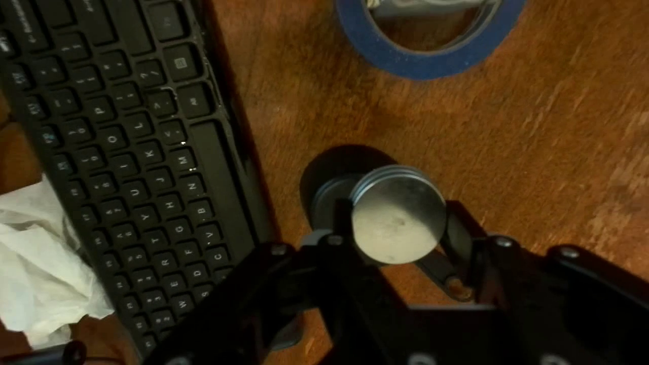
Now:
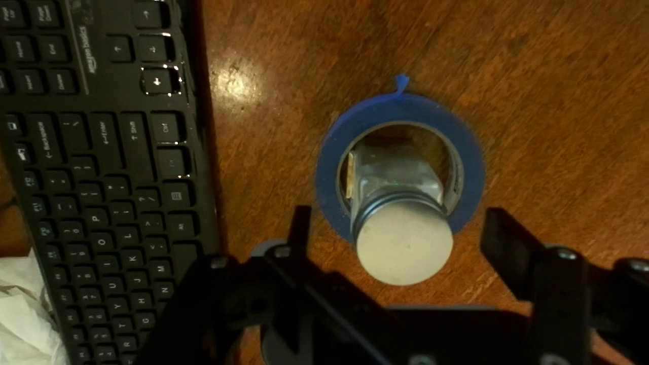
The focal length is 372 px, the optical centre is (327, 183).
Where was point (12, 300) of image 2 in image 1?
[32, 233]
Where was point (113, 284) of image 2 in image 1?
[136, 190]
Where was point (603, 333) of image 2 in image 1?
on the gripper
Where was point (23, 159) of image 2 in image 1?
[6, 50]
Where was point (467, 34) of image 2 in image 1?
out of view
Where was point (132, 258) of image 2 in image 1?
[148, 154]
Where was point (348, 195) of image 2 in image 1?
[373, 6]
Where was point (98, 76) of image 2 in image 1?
out of view
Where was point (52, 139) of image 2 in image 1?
[31, 18]
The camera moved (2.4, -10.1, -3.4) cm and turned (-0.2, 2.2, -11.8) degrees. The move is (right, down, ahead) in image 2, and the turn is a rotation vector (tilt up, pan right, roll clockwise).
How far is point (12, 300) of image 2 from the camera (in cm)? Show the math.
Match in image 1: (32, 233)
Lens distortion: small
Without the rotation = (32, 233) rotated by (0.2, -2.2, 11.8) degrees = (4, 168)
Disparity in y = 168 − 300 = -132 px
Pixels from centre = 168 − 183 = -15 px
Depth = (focal length × move down − pixels from centre × move ahead) / disparity = (372 × (-10.1) − (-15) × (-3.4)) / (-132) = (-3757.2 − 51) / (-132) = -3808.2 / (-132) = 28.8 cm
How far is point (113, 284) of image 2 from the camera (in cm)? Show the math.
Match in image 1: (136, 190)
Lens distortion: small
Without the rotation = (136, 190) rotated by (0.2, -2.2, 11.8) degrees = (120, 147)
Disparity in y = 147 − 284 = -137 px
Pixels from centre = 147 − 183 = -36 px
Depth = (focal length × move down − pixels from centre × move ahead) / disparity = (372 × (-10.1) − (-36) × (-3.4)) / (-137) = (-3757.2 − 122.4) / (-137) = -3879.6 / (-137) = 28.3 cm
